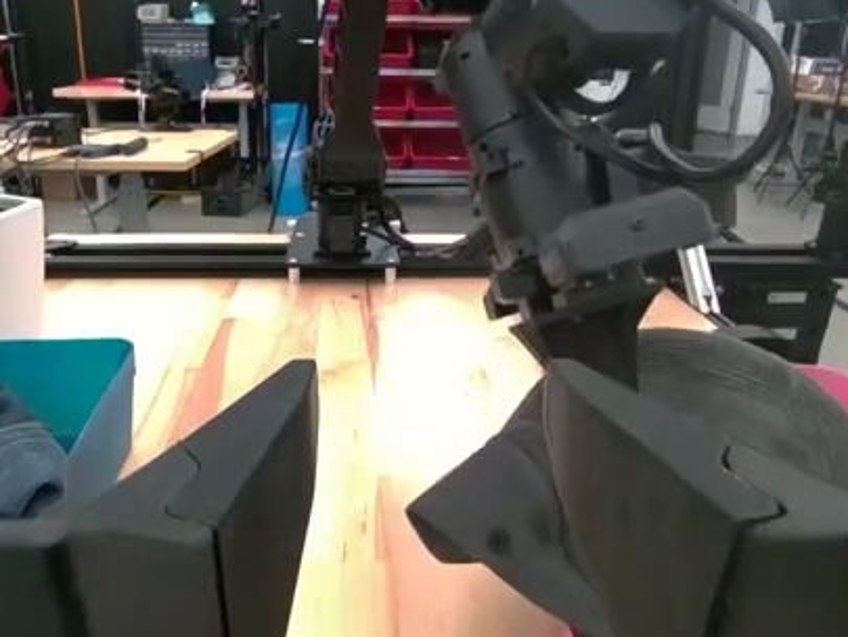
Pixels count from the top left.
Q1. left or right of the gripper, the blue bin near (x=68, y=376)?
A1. Left

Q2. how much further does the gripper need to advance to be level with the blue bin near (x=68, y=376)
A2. 0.298m

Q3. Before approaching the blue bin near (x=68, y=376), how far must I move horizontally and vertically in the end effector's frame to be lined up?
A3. Left: 0.213m, down: 0.158m

